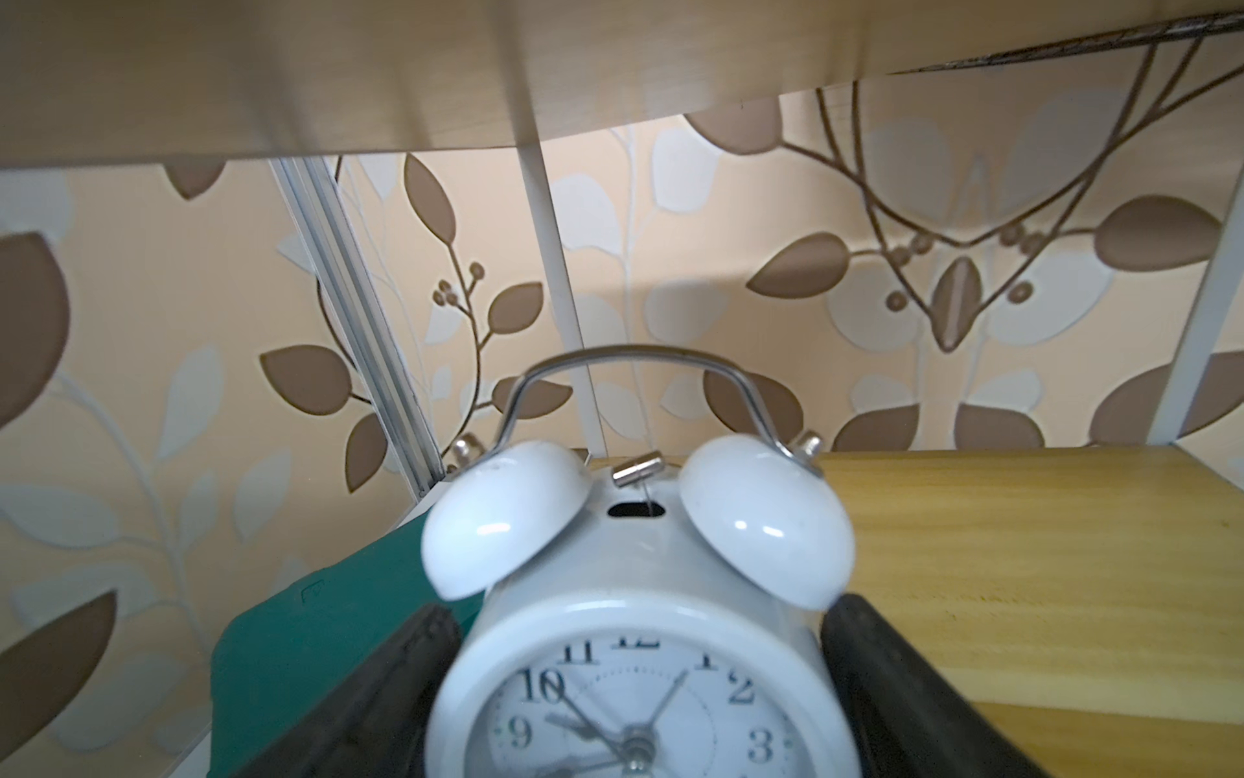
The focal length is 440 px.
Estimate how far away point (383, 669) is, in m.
0.078
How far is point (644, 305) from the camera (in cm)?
43.2
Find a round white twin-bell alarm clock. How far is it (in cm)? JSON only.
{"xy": [646, 592], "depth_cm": 7.2}
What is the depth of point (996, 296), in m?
0.357
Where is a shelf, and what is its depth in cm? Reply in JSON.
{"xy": [1010, 539], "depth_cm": 17.2}
